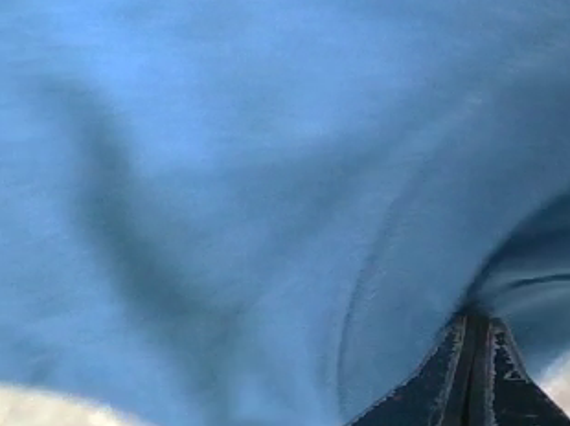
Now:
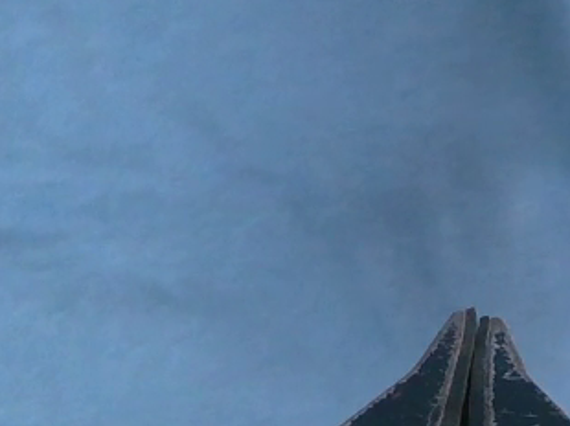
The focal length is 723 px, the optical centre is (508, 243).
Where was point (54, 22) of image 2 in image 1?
out of view
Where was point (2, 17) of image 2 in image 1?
out of view
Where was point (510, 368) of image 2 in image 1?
on the gripper
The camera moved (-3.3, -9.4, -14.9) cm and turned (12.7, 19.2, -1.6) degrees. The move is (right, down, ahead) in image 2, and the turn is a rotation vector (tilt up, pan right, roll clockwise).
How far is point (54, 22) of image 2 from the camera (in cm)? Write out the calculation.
Match in image 1: out of view, so can't triangulate
Depth ≈ 16.0 cm
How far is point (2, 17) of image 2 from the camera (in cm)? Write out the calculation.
Match in image 1: out of view, so can't triangulate
Depth ≈ 15.6 cm
